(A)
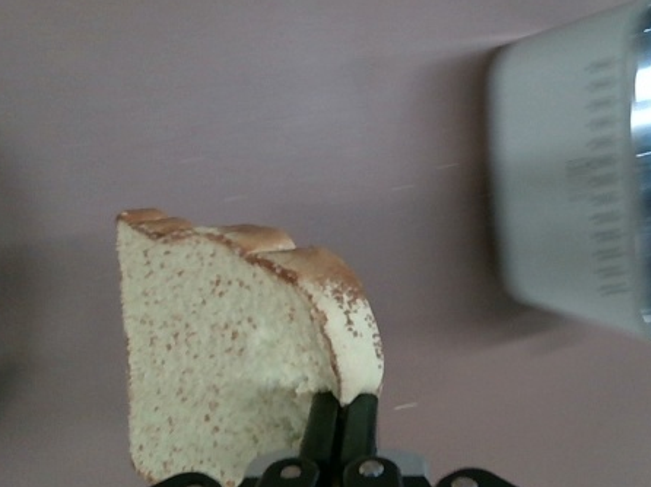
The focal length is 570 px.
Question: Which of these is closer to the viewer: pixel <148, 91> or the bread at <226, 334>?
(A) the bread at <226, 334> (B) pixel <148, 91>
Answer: (A)

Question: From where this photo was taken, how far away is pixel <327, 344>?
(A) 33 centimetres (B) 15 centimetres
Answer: (B)

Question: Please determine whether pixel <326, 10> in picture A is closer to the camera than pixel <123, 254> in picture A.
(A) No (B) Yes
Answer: (A)

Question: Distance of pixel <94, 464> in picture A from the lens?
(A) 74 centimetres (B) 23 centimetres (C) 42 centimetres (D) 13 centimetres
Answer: (C)

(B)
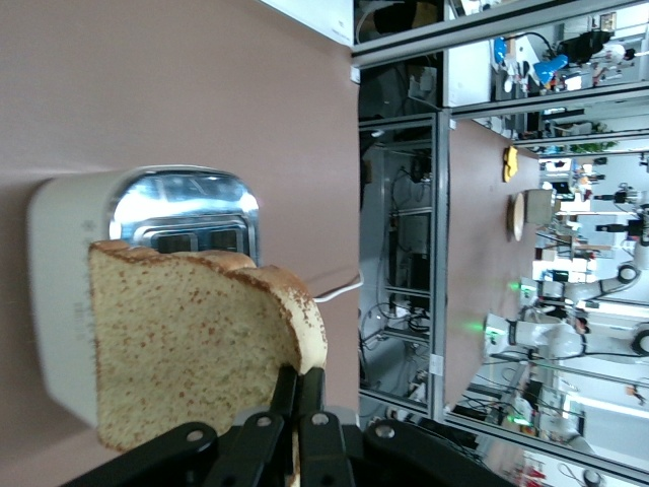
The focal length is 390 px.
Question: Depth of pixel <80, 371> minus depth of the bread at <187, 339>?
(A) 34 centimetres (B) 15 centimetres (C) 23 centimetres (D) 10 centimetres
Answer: (B)

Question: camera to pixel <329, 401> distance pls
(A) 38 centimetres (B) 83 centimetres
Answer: (B)

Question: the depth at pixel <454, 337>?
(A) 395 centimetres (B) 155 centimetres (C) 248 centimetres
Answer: (B)

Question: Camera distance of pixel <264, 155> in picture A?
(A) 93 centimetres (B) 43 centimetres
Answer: (B)

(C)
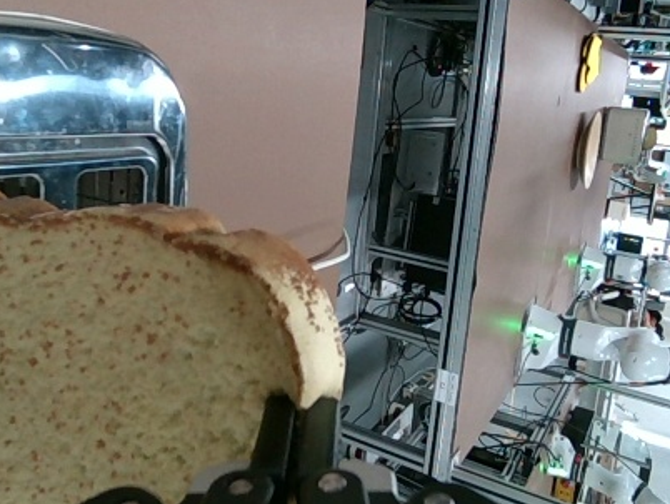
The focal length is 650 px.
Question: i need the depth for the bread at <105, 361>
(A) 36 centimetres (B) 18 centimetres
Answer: (B)

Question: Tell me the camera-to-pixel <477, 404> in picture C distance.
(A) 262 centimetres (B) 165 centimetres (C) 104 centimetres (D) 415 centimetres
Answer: (B)

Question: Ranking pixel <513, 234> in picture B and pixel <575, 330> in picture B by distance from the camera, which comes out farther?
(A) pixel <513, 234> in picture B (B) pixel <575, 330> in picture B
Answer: (A)

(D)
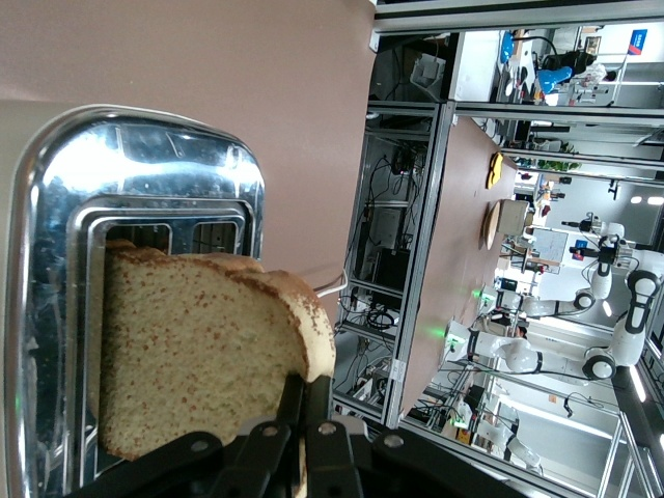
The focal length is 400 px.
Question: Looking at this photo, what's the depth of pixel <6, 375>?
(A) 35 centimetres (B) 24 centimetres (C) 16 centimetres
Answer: (C)

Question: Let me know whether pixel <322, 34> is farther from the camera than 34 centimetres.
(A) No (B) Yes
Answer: (B)

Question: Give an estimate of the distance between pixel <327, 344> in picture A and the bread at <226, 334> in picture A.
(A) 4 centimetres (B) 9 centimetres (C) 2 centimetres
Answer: (A)

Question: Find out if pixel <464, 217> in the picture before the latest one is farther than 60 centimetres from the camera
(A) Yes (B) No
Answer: (A)

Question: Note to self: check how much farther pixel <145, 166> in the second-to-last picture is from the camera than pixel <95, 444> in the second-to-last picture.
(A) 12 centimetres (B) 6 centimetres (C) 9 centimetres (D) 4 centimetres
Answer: (C)

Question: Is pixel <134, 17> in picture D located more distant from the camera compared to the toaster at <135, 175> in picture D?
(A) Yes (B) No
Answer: (A)

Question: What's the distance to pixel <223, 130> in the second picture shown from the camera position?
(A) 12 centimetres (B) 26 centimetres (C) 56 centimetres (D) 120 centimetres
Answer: (C)

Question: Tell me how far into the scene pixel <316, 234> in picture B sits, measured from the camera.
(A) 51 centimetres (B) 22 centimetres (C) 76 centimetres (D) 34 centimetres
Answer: (C)

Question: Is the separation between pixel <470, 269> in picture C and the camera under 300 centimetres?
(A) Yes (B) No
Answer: (A)

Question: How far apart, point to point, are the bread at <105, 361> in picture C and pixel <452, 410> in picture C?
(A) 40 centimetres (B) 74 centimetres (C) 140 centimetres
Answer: (C)

